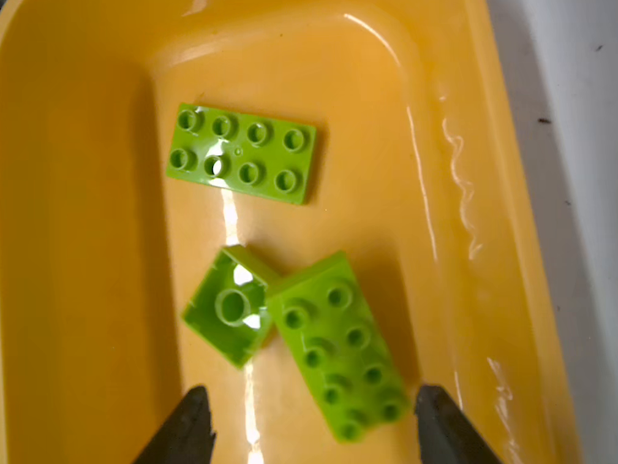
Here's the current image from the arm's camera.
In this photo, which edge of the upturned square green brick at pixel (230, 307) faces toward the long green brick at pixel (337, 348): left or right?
Right.
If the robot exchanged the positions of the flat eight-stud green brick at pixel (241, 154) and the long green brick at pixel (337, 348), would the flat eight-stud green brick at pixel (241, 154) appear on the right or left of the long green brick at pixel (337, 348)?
Right.
